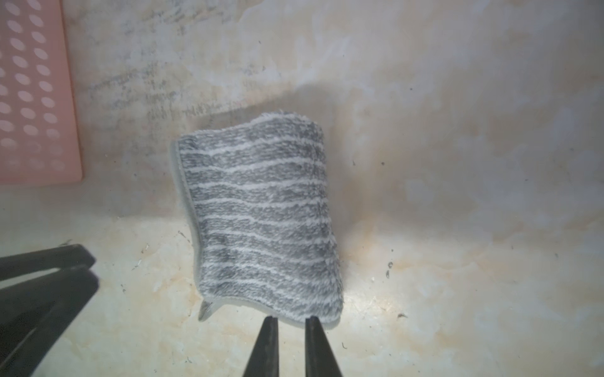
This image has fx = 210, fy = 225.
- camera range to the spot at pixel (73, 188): 253mm
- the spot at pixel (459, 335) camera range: 146mm
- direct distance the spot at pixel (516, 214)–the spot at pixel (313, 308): 137mm
